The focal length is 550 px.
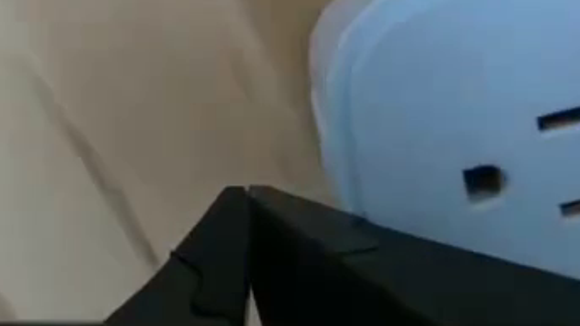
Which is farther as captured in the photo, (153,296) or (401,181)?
(401,181)

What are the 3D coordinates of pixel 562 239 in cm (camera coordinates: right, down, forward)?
(4.1, 1.1, 9.5)

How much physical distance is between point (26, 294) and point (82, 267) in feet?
0.049

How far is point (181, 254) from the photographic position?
0.074 m

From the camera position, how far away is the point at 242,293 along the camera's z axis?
0.065 meters

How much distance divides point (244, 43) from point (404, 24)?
3.2 cm

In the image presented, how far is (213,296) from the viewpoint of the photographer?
0.207 feet

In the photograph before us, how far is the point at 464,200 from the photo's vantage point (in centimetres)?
9.1

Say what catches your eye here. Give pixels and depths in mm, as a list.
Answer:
- white outlet block (528,127): 88 mm

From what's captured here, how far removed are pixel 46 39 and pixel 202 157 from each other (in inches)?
1.51

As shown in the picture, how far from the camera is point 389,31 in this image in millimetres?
81

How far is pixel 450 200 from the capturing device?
9.1cm

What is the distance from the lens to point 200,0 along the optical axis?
98mm

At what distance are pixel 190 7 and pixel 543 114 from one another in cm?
6.0

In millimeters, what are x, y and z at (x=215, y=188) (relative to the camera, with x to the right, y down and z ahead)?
(-15, 5, 110)

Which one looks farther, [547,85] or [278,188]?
[278,188]

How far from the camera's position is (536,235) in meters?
0.094

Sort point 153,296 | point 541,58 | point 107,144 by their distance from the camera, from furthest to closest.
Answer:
point 107,144
point 541,58
point 153,296
